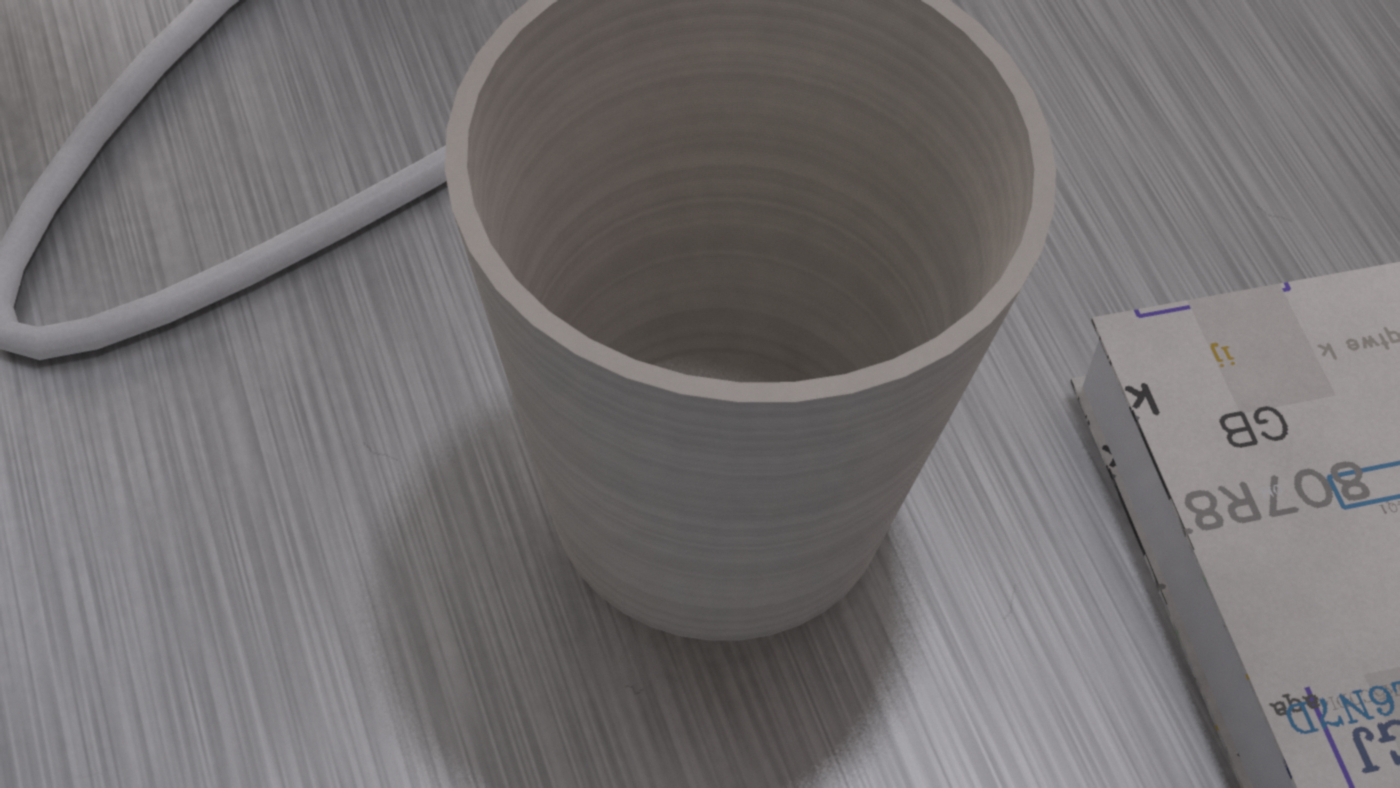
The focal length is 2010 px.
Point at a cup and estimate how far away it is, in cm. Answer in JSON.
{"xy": [741, 266], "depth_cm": 34.5}
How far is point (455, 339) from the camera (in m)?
0.37
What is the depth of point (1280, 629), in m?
0.32
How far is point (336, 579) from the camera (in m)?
0.34
